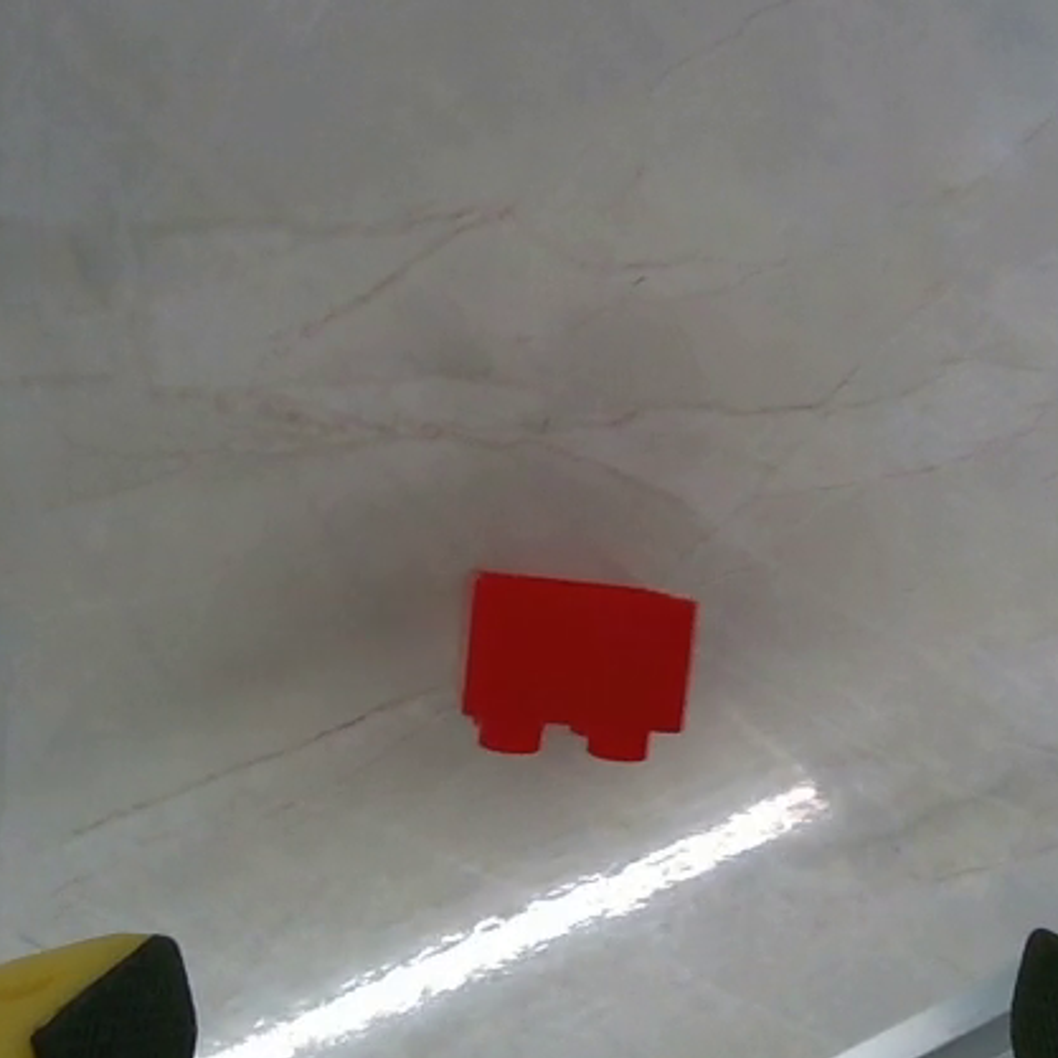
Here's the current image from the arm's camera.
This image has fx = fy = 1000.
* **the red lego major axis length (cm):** 3.1
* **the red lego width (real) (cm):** 2.1
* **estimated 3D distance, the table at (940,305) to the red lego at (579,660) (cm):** 9.6
